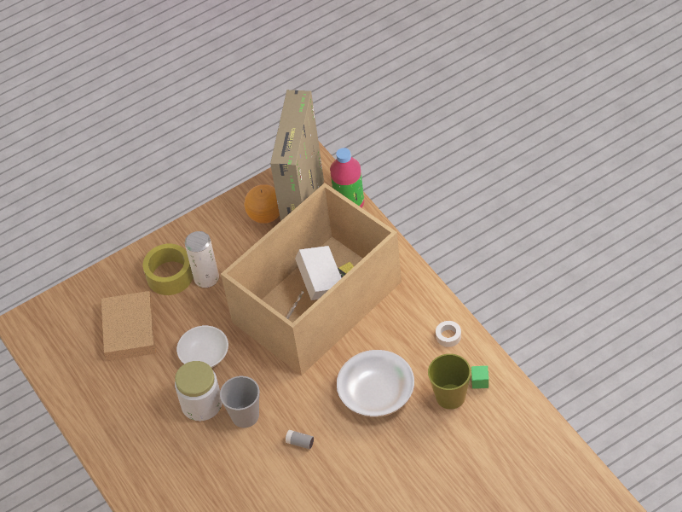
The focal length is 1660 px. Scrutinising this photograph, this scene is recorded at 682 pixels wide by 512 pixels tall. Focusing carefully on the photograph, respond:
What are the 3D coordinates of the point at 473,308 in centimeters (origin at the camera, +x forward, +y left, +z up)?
(450.0, -35.9, -14.2)

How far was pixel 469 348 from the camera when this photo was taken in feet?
10.940

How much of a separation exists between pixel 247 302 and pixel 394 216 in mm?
1484

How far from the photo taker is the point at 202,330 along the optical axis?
338.9 cm

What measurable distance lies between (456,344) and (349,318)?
0.724ft

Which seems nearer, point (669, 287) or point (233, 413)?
point (233, 413)

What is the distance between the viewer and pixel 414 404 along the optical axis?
3.267 metres

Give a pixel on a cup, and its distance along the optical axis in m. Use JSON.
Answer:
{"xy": [449, 380], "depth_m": 3.274}

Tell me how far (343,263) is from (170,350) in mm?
406

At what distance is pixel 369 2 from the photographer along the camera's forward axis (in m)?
5.230

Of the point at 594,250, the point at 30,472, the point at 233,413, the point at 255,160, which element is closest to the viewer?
the point at 233,413

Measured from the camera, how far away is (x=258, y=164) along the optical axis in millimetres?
4868

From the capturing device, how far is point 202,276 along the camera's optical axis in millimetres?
3440

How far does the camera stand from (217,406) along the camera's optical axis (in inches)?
128.89

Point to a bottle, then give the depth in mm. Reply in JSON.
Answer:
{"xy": [347, 177], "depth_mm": 3472}

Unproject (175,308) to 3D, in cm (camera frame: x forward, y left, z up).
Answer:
(345.4, 34.5, -10.9)

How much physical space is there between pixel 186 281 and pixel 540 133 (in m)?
1.703

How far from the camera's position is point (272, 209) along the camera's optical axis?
3517mm

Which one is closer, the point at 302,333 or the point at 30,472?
the point at 302,333
